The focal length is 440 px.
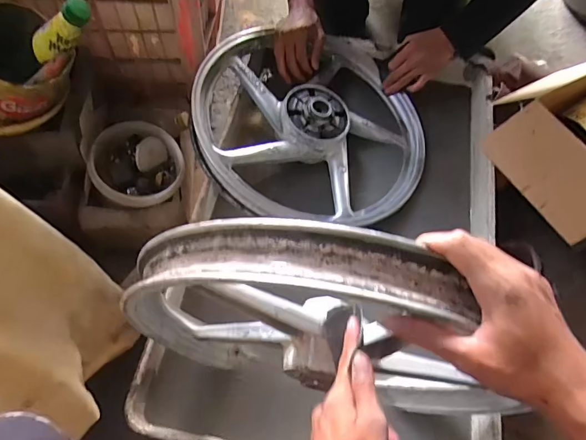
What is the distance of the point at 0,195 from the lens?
0.498 meters

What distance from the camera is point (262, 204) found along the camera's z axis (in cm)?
72.5

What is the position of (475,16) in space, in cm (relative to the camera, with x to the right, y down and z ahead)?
(35.6, -39.7, 85.5)

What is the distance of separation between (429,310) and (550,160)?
20.45 inches

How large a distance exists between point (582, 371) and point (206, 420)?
0.498m

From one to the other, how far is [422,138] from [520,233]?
25.8 centimetres

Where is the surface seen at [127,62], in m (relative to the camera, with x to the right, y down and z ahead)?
(-0.312, -0.297, 0.829)

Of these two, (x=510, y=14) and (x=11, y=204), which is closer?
(x=11, y=204)

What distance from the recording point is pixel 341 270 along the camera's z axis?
31.8 centimetres

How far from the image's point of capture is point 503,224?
84.5cm

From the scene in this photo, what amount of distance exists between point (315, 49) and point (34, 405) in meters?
0.728

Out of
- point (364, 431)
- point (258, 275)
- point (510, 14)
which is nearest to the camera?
point (258, 275)

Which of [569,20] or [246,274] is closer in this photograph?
[246,274]

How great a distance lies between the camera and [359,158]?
2.883 feet

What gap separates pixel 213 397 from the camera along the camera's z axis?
2.076ft

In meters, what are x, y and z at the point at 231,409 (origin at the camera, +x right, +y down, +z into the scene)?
(-0.088, 0.272, 0.630)

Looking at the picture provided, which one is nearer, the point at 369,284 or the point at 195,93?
the point at 369,284

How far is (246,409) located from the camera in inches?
24.93

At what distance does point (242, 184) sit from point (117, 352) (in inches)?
12.68

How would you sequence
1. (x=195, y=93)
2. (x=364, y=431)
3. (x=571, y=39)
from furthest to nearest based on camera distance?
(x=571, y=39), (x=195, y=93), (x=364, y=431)

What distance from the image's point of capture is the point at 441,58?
2.625ft

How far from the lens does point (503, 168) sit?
2.419 ft

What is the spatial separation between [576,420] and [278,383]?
45.0 cm
